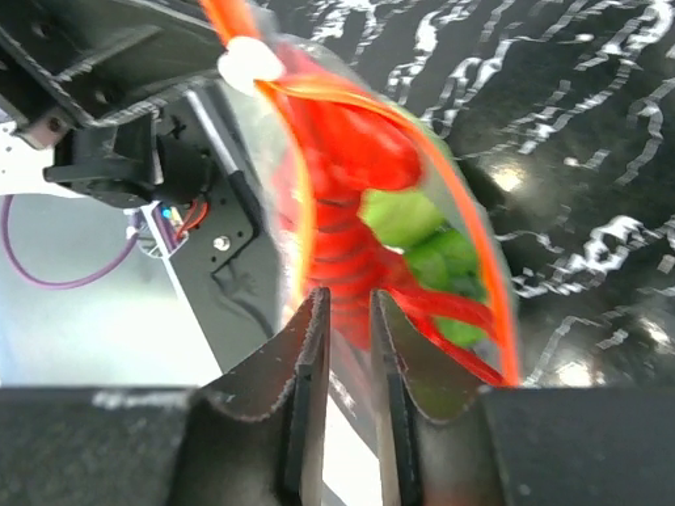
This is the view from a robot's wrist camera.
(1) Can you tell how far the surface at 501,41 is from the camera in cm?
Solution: approx. 38.3 centimetres
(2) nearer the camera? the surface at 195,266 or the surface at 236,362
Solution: the surface at 236,362
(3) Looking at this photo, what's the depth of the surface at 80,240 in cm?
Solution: approx. 62.4 centimetres
